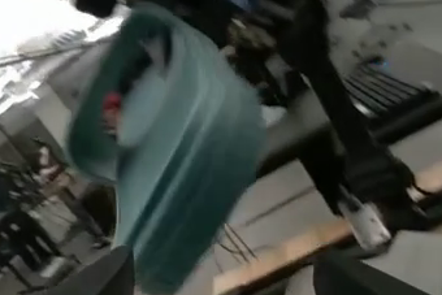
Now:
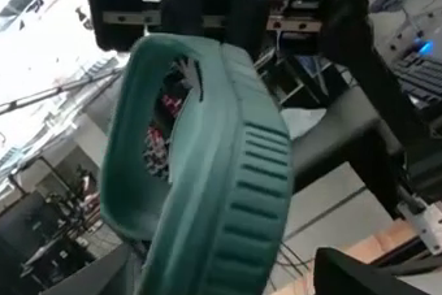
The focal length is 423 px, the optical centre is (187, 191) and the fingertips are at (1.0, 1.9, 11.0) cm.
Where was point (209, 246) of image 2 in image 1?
[182, 216]
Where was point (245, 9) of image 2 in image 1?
[212, 8]
